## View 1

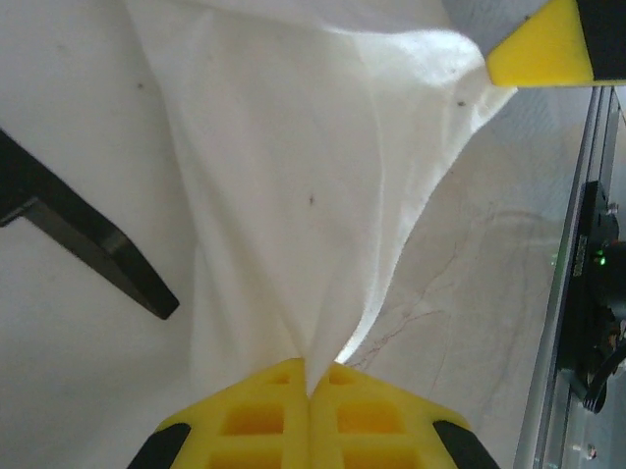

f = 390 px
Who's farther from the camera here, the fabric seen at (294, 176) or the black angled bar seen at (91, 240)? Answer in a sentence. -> The fabric is the more distant one.
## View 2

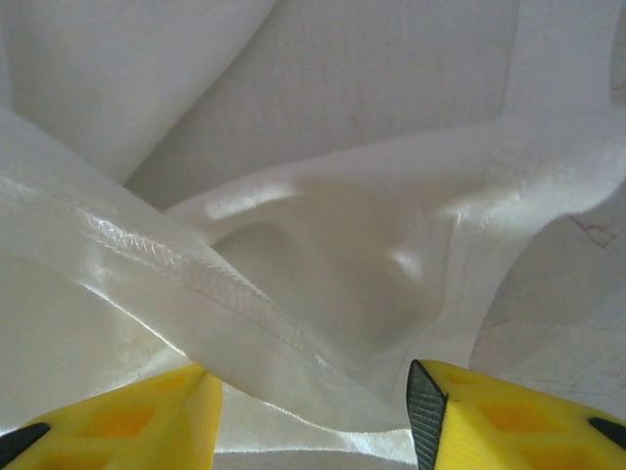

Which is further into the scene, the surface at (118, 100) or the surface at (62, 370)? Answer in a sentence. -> It would be the surface at (62, 370).
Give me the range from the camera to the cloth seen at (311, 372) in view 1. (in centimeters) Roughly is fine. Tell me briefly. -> 8 centimetres, roughly.
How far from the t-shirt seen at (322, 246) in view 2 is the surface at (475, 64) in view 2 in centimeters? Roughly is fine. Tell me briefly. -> 5 centimetres
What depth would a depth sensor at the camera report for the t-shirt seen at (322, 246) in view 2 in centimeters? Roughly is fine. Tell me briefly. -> Roughly 10 centimetres from the viewpoint.
